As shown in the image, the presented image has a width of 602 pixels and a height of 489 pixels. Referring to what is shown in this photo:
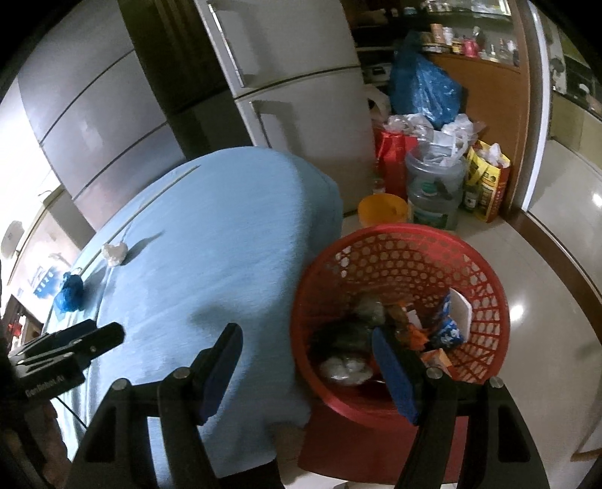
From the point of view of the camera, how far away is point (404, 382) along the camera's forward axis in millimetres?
72

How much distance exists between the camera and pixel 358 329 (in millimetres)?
214

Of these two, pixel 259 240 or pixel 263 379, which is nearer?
pixel 263 379

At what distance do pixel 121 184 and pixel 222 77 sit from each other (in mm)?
894

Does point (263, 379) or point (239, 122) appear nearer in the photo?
point (263, 379)

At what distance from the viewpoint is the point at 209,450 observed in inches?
5.05

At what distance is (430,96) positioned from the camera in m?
0.777

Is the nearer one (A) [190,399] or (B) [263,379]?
(A) [190,399]

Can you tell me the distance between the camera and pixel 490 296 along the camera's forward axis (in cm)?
19.8

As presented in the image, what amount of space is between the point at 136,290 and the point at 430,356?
1.288 feet

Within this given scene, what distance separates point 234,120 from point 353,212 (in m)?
0.920

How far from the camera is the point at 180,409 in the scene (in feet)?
0.178

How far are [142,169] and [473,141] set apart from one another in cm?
144.9

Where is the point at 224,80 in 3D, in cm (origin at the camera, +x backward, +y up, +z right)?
(-99.2, 109.9, -48.0)

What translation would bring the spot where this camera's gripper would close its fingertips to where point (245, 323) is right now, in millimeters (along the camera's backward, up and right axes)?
(-63, -15, -52)

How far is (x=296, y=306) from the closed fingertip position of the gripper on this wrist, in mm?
109

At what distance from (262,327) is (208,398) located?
0.117 meters

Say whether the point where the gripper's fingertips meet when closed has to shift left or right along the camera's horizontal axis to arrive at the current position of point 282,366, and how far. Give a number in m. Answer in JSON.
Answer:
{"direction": "left", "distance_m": 0.020}

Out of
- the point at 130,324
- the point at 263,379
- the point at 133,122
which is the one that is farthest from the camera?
the point at 133,122

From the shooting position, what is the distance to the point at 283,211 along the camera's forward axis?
28.1 centimetres

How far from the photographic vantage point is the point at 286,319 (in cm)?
19.6

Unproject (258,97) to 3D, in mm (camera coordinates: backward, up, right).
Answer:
(-650, 587, -162)

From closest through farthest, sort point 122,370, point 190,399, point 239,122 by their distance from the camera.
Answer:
point 190,399, point 122,370, point 239,122

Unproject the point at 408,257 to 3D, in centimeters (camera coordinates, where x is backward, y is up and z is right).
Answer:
(-30.3, 1.0, 14.5)

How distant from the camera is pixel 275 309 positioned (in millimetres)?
194

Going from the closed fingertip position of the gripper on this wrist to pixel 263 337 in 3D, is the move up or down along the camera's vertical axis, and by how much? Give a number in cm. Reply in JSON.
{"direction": "down", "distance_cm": 2.3}

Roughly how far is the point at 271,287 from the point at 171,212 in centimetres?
33.3
